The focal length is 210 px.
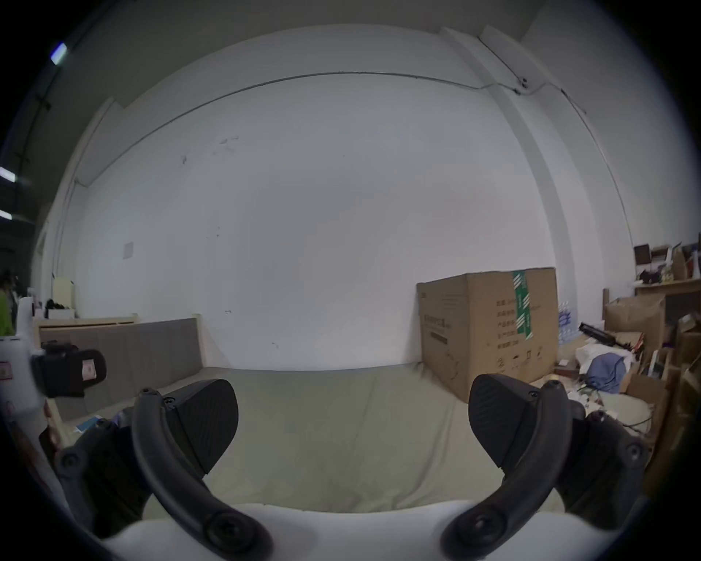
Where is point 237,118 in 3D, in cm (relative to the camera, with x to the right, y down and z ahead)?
(-107.3, -154.6, 138.6)

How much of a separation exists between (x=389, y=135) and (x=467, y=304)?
1.43m

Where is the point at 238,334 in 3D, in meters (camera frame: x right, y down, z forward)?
(-0.745, 0.361, 1.237)

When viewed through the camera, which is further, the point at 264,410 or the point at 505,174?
the point at 505,174

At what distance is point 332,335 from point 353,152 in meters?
1.30

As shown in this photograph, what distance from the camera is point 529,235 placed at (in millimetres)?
1309

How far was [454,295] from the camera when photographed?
0.76m

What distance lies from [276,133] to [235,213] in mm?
769

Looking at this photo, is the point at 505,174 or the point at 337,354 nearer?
the point at 337,354

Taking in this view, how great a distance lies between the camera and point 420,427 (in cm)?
52.7

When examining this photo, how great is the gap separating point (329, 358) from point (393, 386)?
1.584 ft

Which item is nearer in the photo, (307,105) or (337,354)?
(337,354)

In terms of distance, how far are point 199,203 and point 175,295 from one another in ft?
2.49

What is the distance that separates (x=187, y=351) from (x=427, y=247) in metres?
1.72

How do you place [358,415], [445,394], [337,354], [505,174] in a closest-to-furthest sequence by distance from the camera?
[358,415] → [445,394] → [337,354] → [505,174]

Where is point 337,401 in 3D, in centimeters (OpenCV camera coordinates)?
(-5.3, 50.4, 77.4)

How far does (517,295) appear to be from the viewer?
0.64 metres

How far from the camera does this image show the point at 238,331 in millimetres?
1238

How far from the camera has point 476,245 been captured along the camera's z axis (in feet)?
4.24

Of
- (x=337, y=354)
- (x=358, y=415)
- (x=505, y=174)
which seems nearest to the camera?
(x=358, y=415)

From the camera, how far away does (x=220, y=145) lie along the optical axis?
1.36 meters

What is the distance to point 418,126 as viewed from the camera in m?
1.38

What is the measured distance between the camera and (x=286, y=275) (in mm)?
1269
